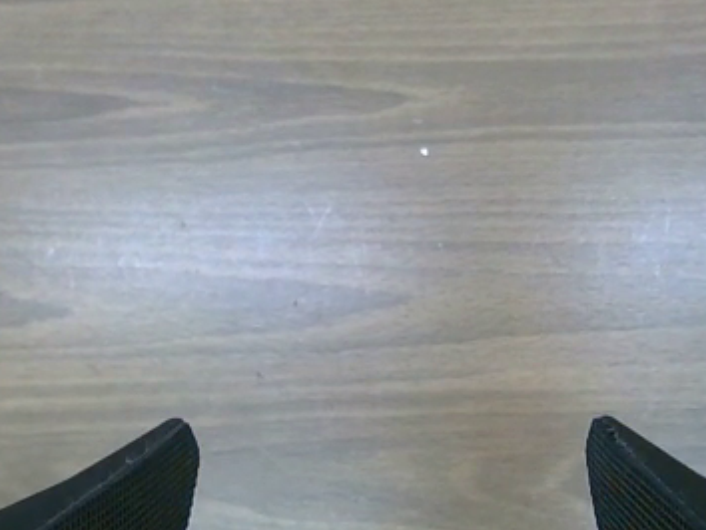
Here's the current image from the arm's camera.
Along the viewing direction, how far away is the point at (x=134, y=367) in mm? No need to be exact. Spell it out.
Three hundred nine millimetres.
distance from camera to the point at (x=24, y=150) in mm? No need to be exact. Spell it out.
Three hundred twenty-two millimetres.
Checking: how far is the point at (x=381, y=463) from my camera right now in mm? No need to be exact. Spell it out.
Two hundred eighty-seven millimetres.
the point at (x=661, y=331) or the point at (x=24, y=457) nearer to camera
The point at (x=661, y=331).
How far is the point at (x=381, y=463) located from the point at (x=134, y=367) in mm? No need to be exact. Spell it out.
One hundred three millimetres.
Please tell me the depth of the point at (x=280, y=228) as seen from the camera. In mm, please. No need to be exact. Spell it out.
Two hundred ninety-nine millimetres.
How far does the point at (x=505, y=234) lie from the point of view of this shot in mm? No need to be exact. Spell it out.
Two hundred eighty-one millimetres.
